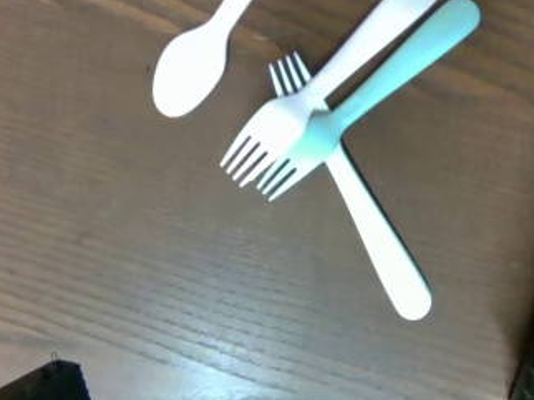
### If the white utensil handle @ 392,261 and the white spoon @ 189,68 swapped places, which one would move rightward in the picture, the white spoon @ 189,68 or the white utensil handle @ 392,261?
the white spoon

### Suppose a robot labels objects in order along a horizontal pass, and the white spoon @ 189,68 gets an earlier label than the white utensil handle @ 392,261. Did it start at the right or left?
left

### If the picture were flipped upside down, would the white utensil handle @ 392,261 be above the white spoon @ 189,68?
yes

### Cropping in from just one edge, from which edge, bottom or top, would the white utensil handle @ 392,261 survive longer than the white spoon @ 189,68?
top

